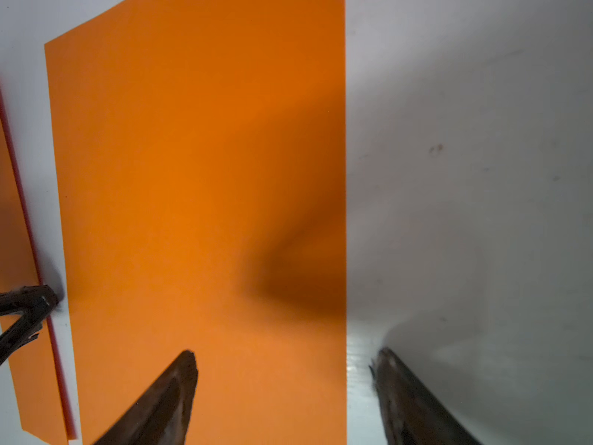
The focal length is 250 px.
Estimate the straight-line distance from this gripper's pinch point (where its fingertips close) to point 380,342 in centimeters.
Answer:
3.8

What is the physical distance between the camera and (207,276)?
12.8 centimetres

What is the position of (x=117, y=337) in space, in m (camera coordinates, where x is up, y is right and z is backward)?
(-0.071, -0.120, -0.161)

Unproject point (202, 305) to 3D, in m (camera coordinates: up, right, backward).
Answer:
(-0.041, -0.051, -0.131)

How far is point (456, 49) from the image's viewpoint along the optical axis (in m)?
0.082

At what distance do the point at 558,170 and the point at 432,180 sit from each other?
3.2 cm

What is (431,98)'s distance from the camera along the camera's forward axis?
0.086 metres

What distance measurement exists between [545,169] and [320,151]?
69 millimetres

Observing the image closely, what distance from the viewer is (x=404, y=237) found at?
0.306 ft

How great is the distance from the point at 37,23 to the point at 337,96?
0.226 meters

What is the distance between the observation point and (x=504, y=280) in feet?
0.275

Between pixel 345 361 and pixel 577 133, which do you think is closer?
pixel 577 133

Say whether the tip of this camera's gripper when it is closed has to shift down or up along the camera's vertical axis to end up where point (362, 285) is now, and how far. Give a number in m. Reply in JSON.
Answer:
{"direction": "up", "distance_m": 0.026}

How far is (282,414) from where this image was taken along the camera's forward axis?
119 millimetres

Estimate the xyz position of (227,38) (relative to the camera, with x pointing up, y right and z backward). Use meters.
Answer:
(0.079, -0.032, -0.111)

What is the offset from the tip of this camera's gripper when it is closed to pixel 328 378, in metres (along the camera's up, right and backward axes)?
(-0.013, 0.018, -0.013)

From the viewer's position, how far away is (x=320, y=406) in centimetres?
11.2

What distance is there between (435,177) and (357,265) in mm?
40

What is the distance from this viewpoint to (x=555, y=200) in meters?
0.078

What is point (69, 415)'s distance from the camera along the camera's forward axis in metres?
0.194

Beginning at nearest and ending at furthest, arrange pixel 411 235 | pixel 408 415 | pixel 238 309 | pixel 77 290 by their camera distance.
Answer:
pixel 408 415 < pixel 411 235 < pixel 238 309 < pixel 77 290

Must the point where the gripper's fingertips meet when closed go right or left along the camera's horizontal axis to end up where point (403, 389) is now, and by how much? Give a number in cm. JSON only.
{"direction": "right", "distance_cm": 3.8}

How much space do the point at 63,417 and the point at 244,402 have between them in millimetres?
189

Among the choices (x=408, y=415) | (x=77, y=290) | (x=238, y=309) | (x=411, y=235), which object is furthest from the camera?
(x=77, y=290)

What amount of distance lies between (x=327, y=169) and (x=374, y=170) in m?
0.018

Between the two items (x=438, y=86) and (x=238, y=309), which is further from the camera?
(x=238, y=309)
